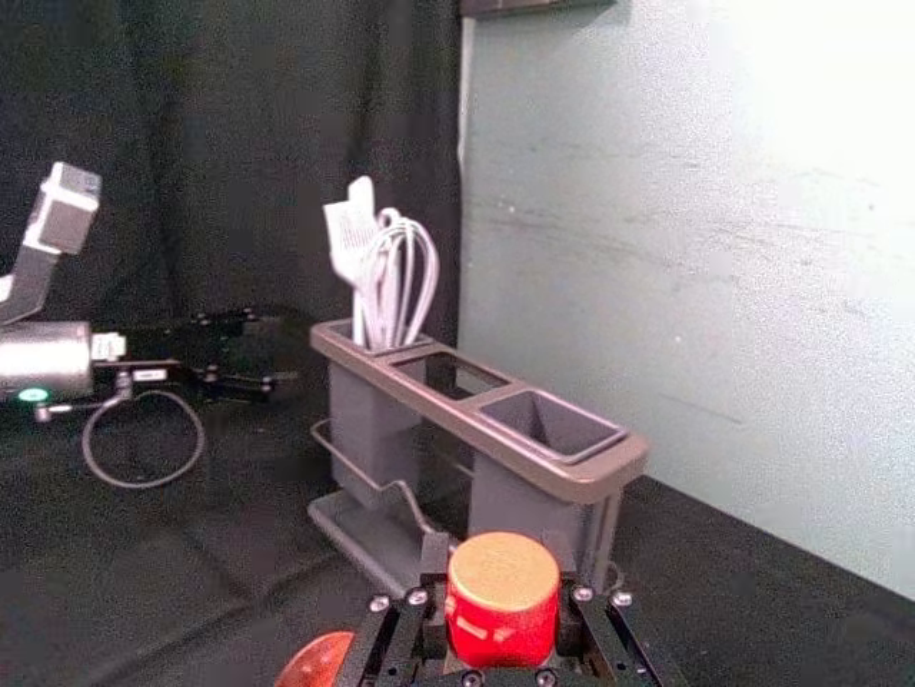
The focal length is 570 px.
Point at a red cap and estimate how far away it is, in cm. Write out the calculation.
Pixel: (503, 576)
Edge pixels: (446, 600), (558, 600)
Size in pixels = 558 - 446 = 112 px
Physical size ≈ 2.5 cm
Distance = focal length * physical size / size in pixels = 570 * 2.5 / 112 = 12.7 cm
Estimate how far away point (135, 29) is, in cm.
71.1
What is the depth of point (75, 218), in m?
0.337
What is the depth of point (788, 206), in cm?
65.9
